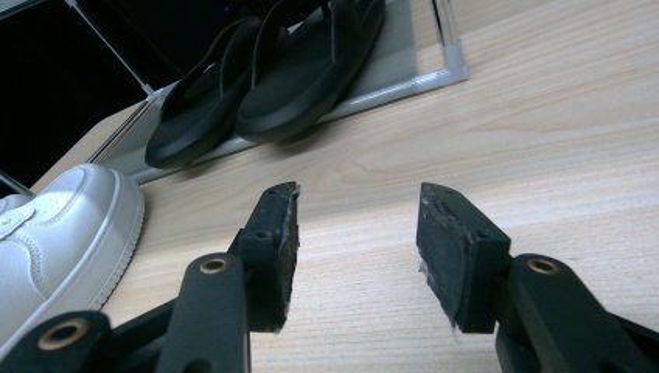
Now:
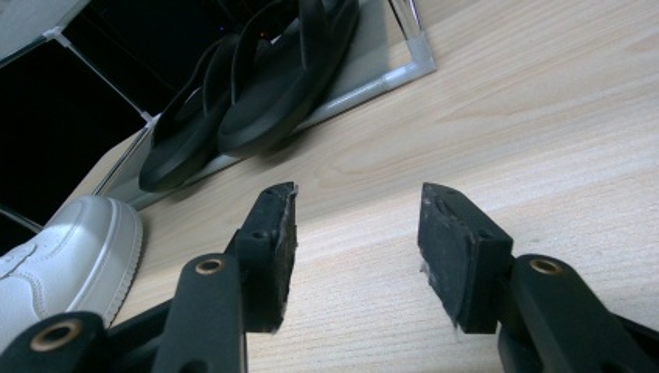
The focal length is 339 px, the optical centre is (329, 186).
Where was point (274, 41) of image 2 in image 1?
[293, 28]
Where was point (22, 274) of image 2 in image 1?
[20, 239]
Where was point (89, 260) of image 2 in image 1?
[90, 231]
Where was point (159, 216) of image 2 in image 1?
[162, 193]
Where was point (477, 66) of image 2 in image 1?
[511, 80]
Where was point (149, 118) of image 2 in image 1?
[151, 92]
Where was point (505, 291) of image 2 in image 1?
on the gripper
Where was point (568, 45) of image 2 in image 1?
[606, 71]
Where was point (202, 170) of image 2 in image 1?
[214, 151]
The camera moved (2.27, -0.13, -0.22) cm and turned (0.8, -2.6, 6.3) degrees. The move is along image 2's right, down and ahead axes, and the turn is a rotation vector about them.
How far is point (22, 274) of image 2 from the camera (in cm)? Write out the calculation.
Same point in image 1: (20, 239)
Lens distortion: small
With the camera's turn undone = (20, 239) rotated by (-0.8, 2.6, -6.3) degrees = (54, 273)
Parallax in x = 54 - 22 = 32 px
Pixels from centre = 54 - 329 = -275 px
Depth = (focal length * move right - pixels from centre * move ahead) / parallax = (339 * 2.27 - (-275) * (-0.22)) / 32 = (769.53 - 60.5) / 32 = 709.03 / 32 = 22.2 cm
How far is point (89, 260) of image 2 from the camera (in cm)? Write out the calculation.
Same point in image 1: (90, 231)
Lens distortion: small
With the camera's turn undone = (90, 231) rotated by (-0.8, 2.6, -6.3) degrees = (118, 259)
Parallax in x = 118 - 89 = 29 px
Pixels from centre = 118 - 329 = -211 px
Depth = (focal length * move right - pixels from centre * move ahead) / parallax = (339 * 2.27 - (-211) * (-0.22)) / 29 = (769.53 - 46.42) / 29 = 723.11 / 29 = 24.9 cm
